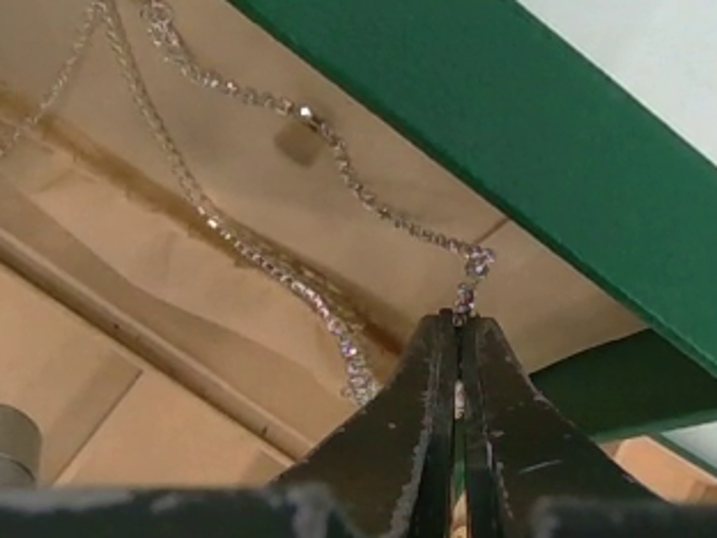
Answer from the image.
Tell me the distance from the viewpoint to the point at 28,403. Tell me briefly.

The point at 28,403 has a depth from the camera of 30.7 cm.

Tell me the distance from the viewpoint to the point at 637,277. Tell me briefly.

The point at 637,277 has a depth from the camera of 11.8 cm.

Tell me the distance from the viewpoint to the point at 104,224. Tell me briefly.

The point at 104,224 has a depth from the camera of 23.8 cm.

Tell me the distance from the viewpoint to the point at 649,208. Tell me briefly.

The point at 649,208 has a depth from the camera of 12.2 cm.

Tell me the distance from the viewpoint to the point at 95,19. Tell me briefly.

The point at 95,19 has a depth from the camera of 17.0 cm.

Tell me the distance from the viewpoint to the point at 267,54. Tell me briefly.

The point at 267,54 has a depth from the camera of 15.0 cm.

